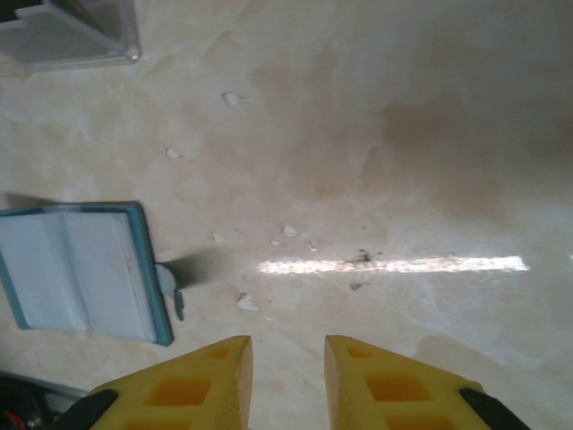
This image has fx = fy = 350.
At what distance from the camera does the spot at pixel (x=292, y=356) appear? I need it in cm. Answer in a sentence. Along the camera's viewing axis, the spot at pixel (x=292, y=356) is 20.9cm out.
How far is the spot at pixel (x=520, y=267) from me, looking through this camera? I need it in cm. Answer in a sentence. Relative to the camera, the spot at pixel (x=520, y=267) sits at a depth of 14.3cm.
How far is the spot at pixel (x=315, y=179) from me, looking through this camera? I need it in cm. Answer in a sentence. The camera is separated from the spot at pixel (x=315, y=179) by 17.0cm.
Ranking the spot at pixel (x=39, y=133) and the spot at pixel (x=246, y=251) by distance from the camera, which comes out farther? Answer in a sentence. Comparing how far the spot at pixel (x=39, y=133) and the spot at pixel (x=246, y=251) are from the camera, the farther is the spot at pixel (x=39, y=133).
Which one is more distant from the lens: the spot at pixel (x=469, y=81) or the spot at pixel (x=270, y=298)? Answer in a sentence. Between the spot at pixel (x=270, y=298) and the spot at pixel (x=469, y=81), the one that lies farther from the camera is the spot at pixel (x=270, y=298).
